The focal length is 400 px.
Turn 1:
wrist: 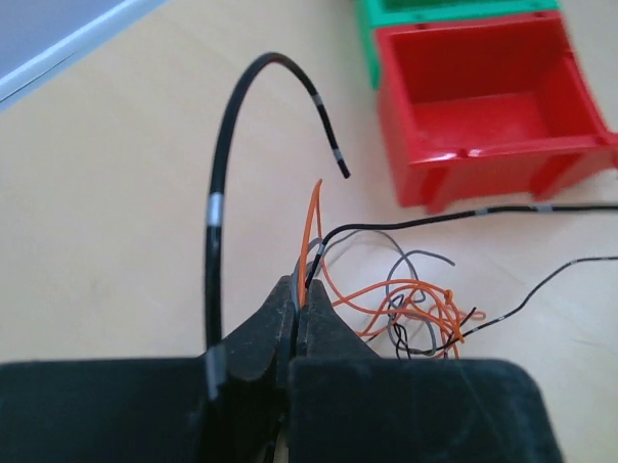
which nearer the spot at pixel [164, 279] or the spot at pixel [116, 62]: spot at pixel [164, 279]
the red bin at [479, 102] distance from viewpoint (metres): 0.353
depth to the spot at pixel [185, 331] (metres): 0.285
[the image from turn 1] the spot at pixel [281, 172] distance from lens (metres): 0.334
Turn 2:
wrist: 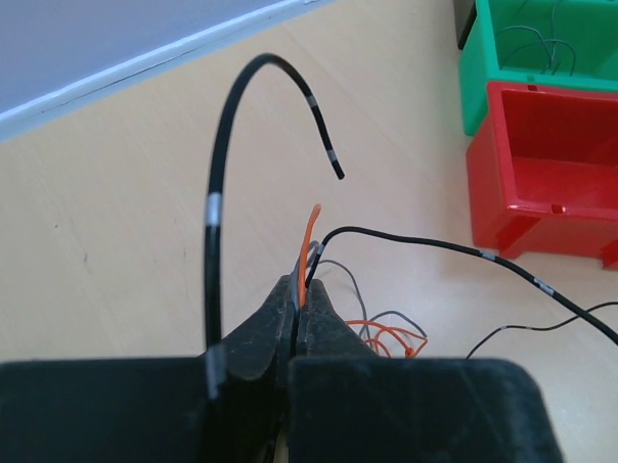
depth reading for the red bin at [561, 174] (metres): 0.363
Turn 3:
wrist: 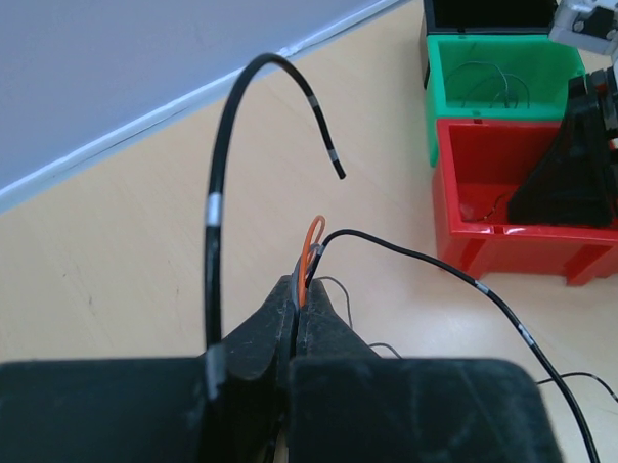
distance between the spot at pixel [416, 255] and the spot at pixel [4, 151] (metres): 0.431
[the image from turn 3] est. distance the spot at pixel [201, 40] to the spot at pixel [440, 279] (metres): 0.376
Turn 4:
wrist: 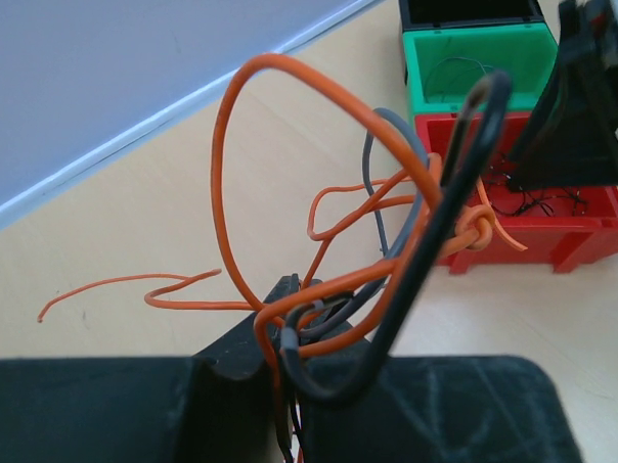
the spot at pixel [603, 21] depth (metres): 0.212
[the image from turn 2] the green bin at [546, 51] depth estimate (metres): 0.401
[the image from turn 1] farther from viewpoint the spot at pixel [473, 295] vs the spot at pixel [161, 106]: spot at pixel [161, 106]
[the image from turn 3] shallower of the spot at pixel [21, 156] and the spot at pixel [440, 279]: spot at pixel [440, 279]
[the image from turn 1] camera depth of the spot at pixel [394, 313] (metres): 0.284
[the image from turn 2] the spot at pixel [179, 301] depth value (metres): 0.311
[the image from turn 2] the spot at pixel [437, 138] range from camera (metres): 0.384
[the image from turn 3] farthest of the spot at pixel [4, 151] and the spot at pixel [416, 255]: spot at pixel [4, 151]
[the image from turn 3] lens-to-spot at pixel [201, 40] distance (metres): 0.468
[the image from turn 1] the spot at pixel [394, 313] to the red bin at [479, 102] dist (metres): 0.208
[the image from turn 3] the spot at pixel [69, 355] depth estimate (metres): 0.337
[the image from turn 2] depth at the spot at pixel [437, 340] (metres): 0.298
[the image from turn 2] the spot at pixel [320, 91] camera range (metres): 0.408
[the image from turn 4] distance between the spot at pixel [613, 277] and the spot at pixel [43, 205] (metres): 0.578
